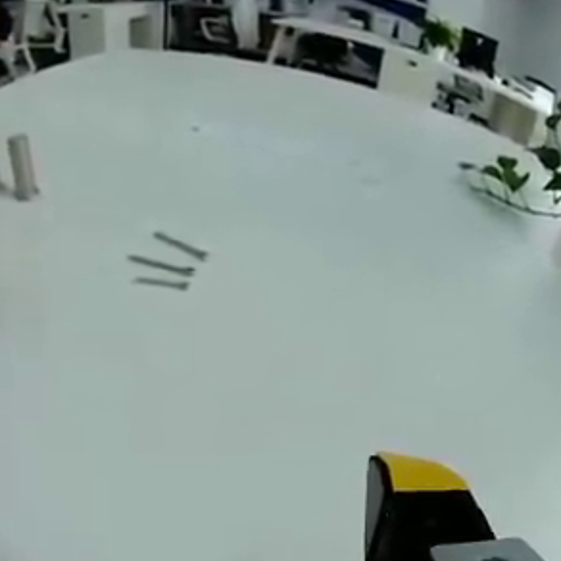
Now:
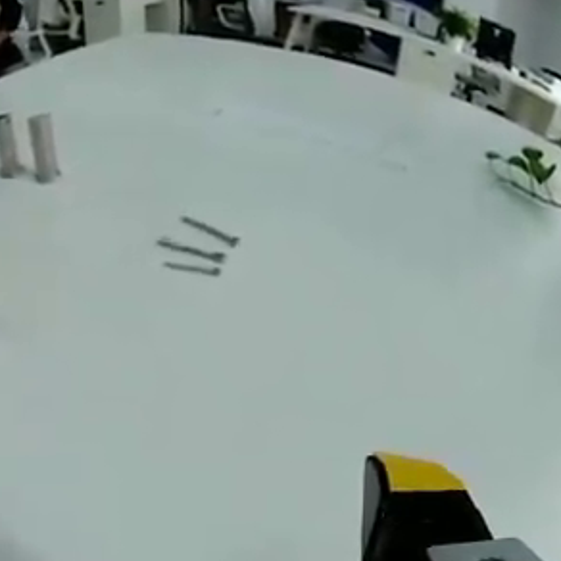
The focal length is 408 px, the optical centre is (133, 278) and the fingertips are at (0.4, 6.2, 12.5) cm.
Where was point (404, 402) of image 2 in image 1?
[379, 407]
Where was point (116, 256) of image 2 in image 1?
[95, 272]
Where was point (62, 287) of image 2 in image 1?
[41, 301]
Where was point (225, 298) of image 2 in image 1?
[204, 311]
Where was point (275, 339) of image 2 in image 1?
[246, 348]
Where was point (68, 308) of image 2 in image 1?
[46, 321]
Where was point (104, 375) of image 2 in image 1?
[81, 385]
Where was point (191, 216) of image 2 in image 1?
[164, 232]
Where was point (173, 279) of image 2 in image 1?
[150, 293]
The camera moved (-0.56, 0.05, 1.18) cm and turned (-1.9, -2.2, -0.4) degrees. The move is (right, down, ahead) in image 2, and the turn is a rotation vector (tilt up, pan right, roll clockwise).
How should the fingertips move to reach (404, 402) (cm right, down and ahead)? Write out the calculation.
Same point in image 1: (379, 407)
Lens distortion: too large to triangulate
Depth by eye ≈ 19.1 cm
Right of the camera ≈ 15.7 cm
Down from the camera ≈ 7.2 cm
Offset = (right, down, depth) - fingertips = (15.7, 7.2, 19.1) - (0.4, 6.2, 12.5) = (15.3, 1.0, 6.6) cm
Between the fingers? no
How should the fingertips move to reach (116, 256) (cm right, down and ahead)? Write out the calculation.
Same point in image 1: (95, 272)
Lens distortion: small
Without the rotation = (95, 272) rotated by (1.9, 2.2, 0.4) degrees = (111, 258)
Shift in x = 111 - 116 = -5 px, too small to triangulate
Depth by eye ≈ 29.6 cm
Right of the camera = (x - centre x) × depth / focal length = (116 - 133) × 29.6 / 408 = -1.2 cm
Down from the camera = (y - centre y) × depth / focal length = (256 - 278) × 29.6 / 408 = -1.6 cm
Offset = (right, down, depth) - fingertips = (-1.2, -1.6, 29.6) - (0.4, 6.2, 12.5) = (-1.6, -7.8, 17.1) cm
Between the fingers? no
